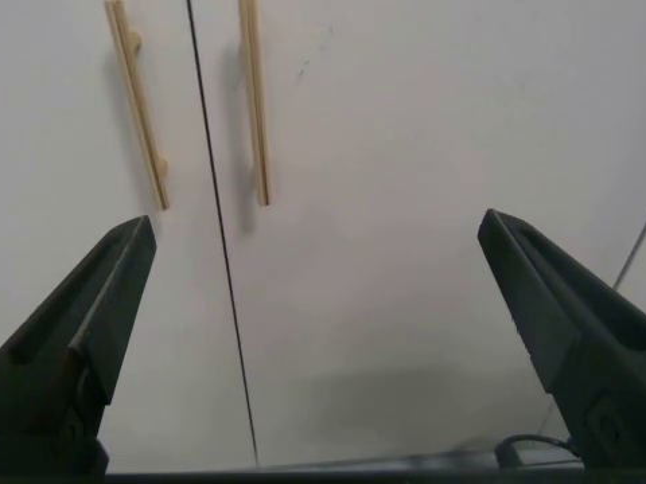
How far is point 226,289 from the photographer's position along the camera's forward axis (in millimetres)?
396

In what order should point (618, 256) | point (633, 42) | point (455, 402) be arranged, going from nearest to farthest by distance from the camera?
point (633, 42) < point (618, 256) < point (455, 402)

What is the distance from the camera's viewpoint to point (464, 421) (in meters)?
0.606

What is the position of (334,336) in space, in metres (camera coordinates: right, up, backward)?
(0.011, -0.099, -0.460)

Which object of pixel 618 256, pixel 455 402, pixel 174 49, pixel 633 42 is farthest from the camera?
pixel 455 402

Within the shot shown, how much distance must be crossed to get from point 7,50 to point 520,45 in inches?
13.05

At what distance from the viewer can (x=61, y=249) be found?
33.8 cm

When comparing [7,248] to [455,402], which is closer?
[7,248]

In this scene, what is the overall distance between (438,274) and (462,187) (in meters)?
0.096

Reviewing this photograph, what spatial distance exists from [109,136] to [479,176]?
28.7cm

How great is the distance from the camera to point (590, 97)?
13.53 inches

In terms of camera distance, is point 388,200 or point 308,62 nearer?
point 308,62

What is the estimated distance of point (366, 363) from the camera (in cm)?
49.5

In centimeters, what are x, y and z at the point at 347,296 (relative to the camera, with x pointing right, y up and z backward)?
(2.3, -5.3, -42.7)

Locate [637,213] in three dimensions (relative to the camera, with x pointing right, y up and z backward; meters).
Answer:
(0.289, 0.027, -0.425)

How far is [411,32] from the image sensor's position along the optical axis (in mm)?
290

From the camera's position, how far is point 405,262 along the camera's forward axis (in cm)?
41.3

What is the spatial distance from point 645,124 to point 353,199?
239 millimetres

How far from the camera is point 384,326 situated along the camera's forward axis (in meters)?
0.462

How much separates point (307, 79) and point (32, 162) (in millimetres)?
201

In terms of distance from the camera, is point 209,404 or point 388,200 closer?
point 388,200

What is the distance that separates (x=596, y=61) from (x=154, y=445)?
59.8 centimetres

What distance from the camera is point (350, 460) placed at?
630mm
